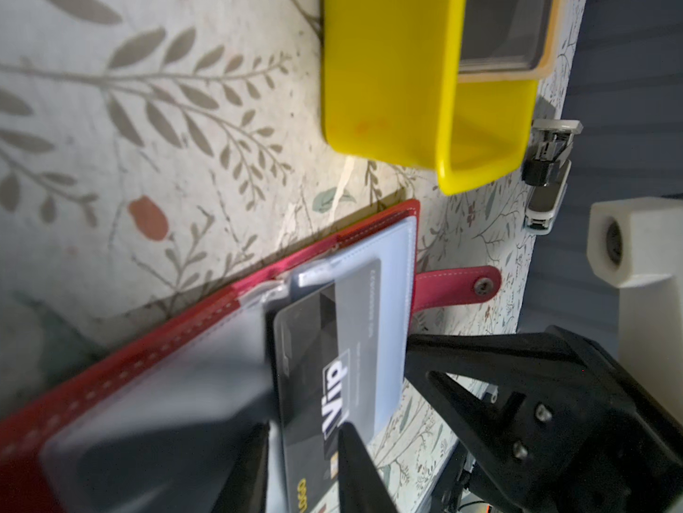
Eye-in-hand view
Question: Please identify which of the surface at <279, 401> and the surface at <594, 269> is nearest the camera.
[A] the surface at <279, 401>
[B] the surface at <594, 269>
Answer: A

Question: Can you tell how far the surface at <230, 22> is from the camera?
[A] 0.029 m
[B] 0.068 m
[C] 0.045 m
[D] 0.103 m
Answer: B

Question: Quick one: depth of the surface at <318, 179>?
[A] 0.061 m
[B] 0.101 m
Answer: B

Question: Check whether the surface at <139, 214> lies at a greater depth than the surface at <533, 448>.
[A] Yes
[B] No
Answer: B

